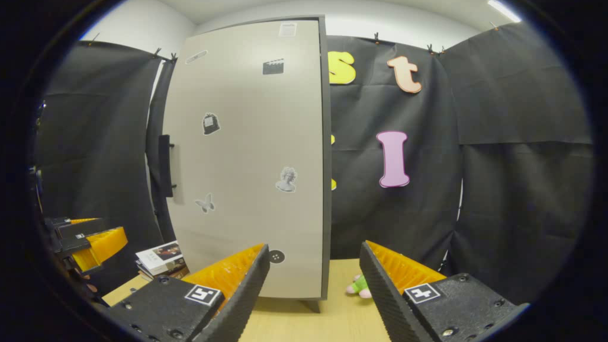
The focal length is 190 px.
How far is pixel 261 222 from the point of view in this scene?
0.345 meters

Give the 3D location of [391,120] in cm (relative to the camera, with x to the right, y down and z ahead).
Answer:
(42.1, -28.2, 82.2)

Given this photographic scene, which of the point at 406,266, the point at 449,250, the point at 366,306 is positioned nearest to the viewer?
the point at 406,266

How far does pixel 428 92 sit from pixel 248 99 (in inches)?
37.73

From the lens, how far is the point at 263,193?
13.37 inches

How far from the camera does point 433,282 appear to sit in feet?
0.213

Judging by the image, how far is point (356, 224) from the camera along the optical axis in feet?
2.666

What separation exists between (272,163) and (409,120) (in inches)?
31.27

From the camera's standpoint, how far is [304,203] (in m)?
0.338

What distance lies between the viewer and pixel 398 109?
0.819m

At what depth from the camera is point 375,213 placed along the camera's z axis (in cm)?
80.6

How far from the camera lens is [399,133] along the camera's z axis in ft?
2.654

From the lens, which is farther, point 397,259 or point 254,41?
point 254,41

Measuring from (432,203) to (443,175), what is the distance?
0.168m

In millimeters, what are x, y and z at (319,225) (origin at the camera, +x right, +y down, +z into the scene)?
(30, 117, 343)

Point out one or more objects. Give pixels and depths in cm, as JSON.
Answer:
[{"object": "handle", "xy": [166, 165], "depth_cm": 33.7}, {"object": "cabinet door", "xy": [250, 162], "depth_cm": 33.6}]

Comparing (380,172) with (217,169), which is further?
(380,172)

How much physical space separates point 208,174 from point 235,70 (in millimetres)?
248
